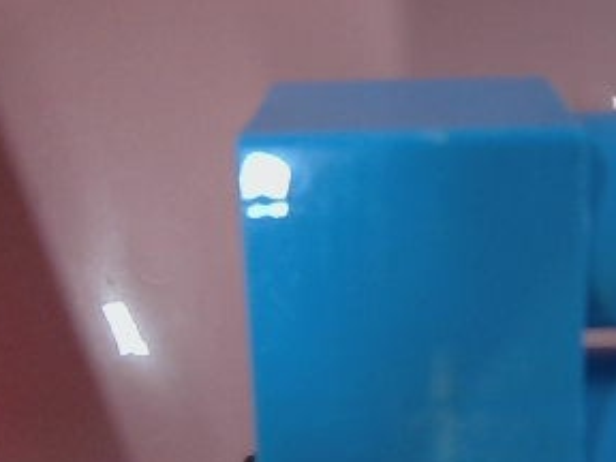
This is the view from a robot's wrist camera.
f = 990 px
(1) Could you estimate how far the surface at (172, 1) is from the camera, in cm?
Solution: 22.1
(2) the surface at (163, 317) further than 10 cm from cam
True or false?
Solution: true
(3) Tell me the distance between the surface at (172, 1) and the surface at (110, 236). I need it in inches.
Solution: 2.1
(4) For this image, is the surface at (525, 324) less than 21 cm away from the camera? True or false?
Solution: true
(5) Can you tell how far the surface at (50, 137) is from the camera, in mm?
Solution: 225
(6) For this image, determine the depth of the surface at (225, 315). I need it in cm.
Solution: 23.0
